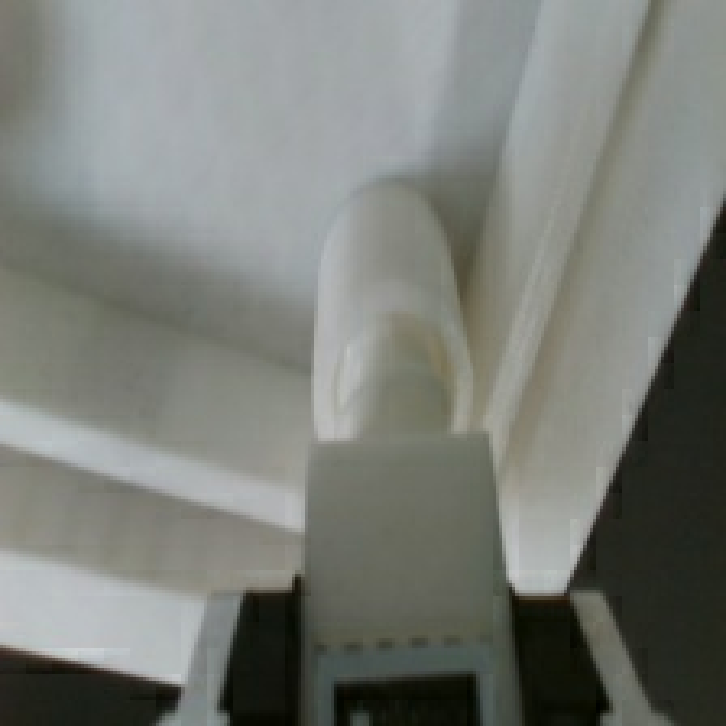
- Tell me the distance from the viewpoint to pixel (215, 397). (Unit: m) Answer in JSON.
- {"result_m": 0.139}
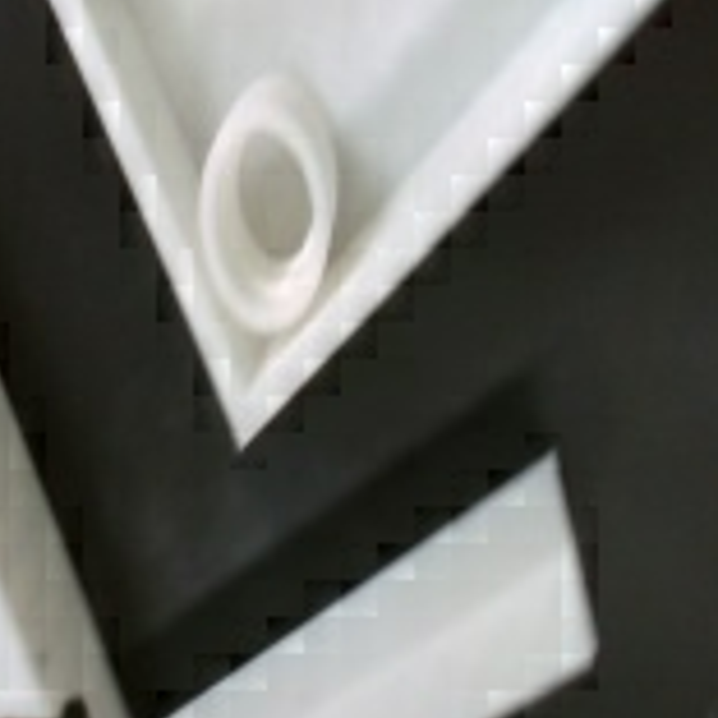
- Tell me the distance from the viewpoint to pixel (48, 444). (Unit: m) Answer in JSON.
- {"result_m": 0.226}
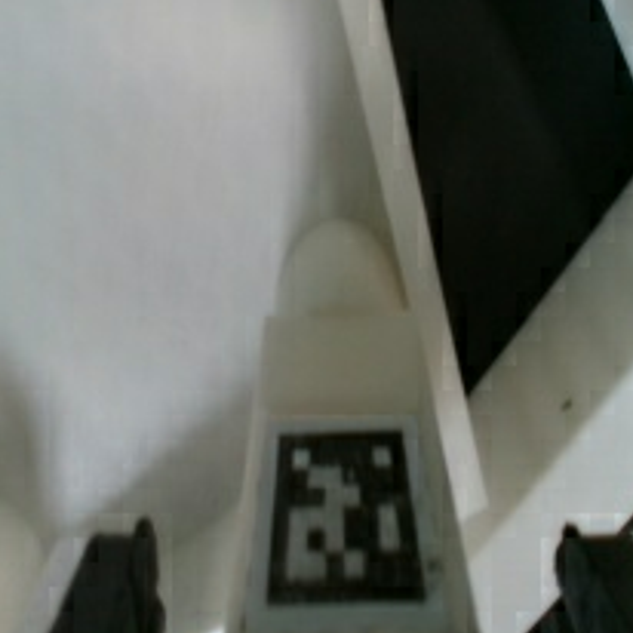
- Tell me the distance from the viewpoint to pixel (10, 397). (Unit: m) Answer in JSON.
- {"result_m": 0.143}
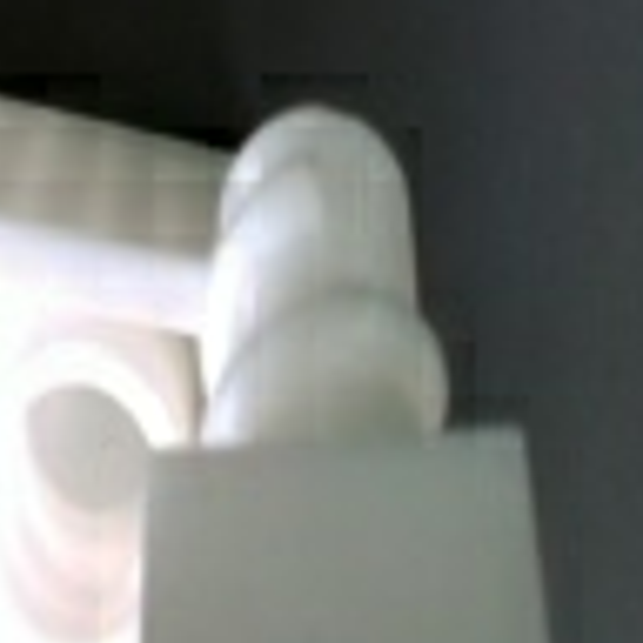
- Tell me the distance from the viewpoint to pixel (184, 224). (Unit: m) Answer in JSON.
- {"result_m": 0.151}
